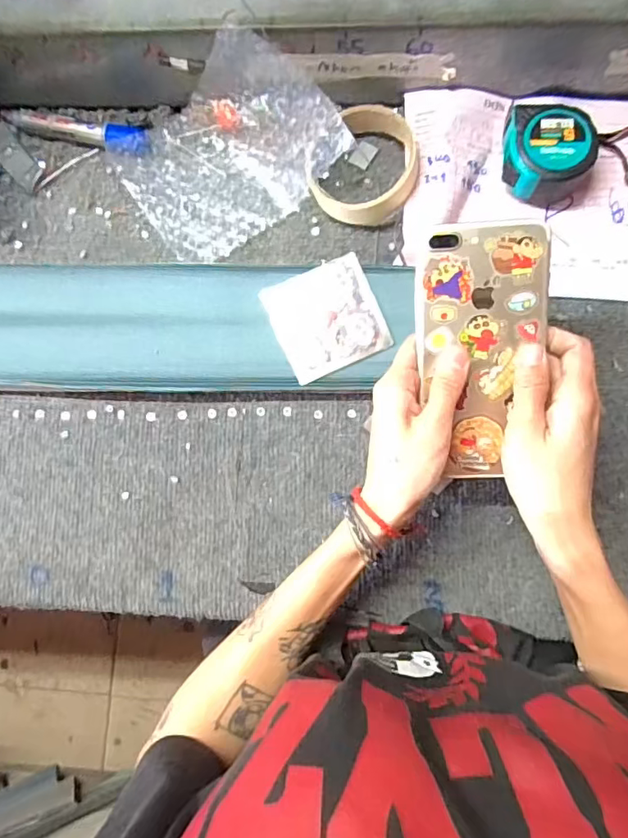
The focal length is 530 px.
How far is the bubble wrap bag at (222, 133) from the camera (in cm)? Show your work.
Opposite edges: (303, 72), (161, 239)
Actual span across the line of sight ≈ 16.9 cm
Span in pixels = √((303 - 161)² + (239 - 72)²) = 219 px
Depth = focal length · actual span / span in pixels = 530 · 16.9 / 219 = 40.9 cm
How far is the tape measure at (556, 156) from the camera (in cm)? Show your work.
Opposite edges: (546, 104), (546, 208)
Actual span across the line of sight ≈ 7.9 cm
Span in pixels = 208 - 104 = 104 px
Depth = focal length · actual span / span in pixels = 530 · 7.9 / 104 = 40.3 cm
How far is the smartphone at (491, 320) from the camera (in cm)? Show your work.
Opposite edges: (482, 224), (482, 479)
Actual span across the line of sight ≈ 15.6 cm
Span in pixels = 479 - 224 = 255 px
Depth = focal length · actual span / span in pixels = 530 · 15.6 / 255 = 32.4 cm
